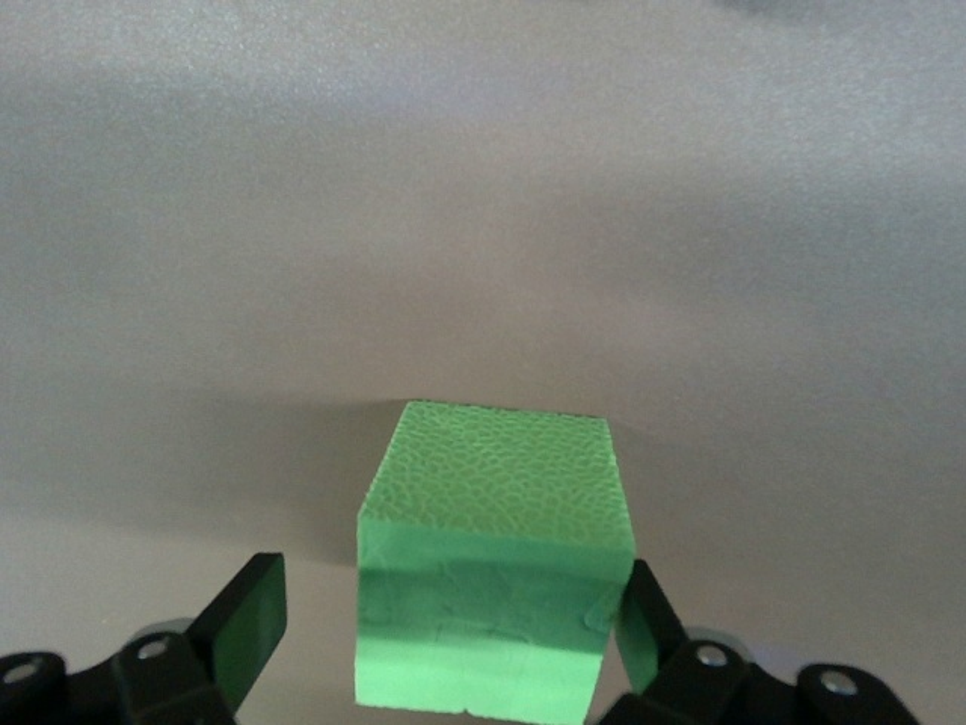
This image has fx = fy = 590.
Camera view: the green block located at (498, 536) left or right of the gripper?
Looks like right.
